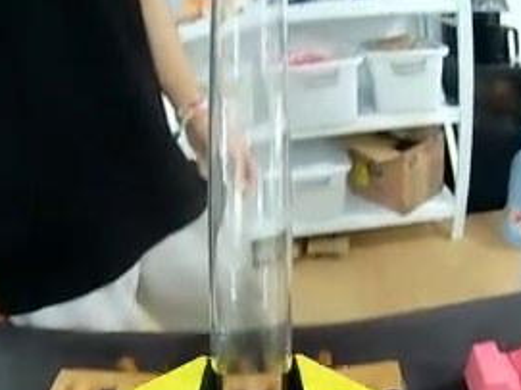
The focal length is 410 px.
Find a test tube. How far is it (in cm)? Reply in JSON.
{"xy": [247, 248], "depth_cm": 10.0}
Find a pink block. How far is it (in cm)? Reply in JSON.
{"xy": [520, 367], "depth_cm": 26.9}
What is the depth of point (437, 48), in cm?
123.2
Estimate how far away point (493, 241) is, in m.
1.586
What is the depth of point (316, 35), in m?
1.235
